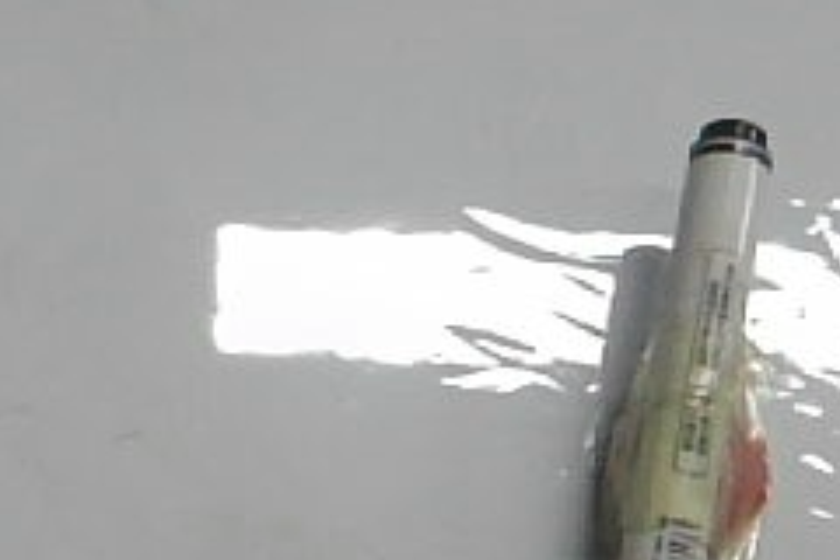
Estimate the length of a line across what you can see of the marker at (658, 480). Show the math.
Actual span ≈ 2.1 cm
Opposite edges: (607, 472), (718, 491)
Apparent span = √((718 - 607)² + (491 - 472)²) = 113 px
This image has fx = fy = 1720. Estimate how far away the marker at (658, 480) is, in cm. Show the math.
Depth = focal length · actual span / apparent span = 1720 · 2.1 / 113 = 32.0 cm
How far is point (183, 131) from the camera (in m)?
0.362
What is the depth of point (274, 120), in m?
0.364
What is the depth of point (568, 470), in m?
0.343
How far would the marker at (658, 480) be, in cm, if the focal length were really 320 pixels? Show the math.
Depth = focal length · actual span / apparent span = 320 · 2.1 / 113 = 5.9 cm
